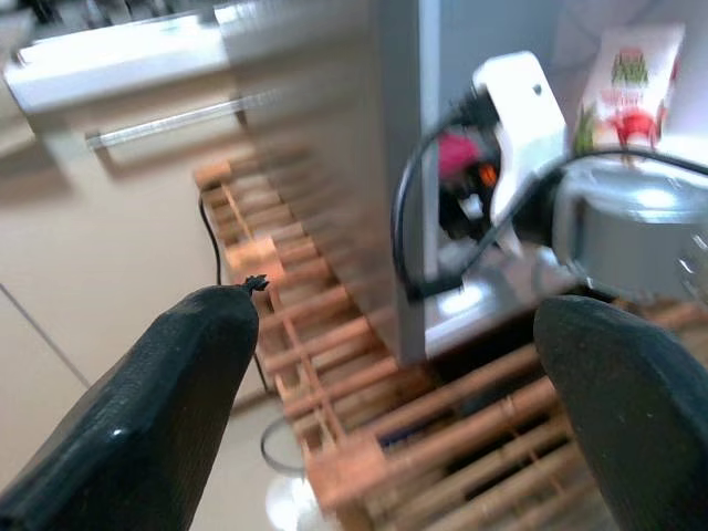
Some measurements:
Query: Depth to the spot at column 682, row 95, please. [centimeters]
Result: It's roughly 44.5 cm from the lens.
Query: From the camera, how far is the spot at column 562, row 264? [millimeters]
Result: Its depth is about 257 mm.
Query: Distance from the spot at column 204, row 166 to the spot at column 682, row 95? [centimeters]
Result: Estimated: 57.6 cm.
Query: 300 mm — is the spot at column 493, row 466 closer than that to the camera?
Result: No
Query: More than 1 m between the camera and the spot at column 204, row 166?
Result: No
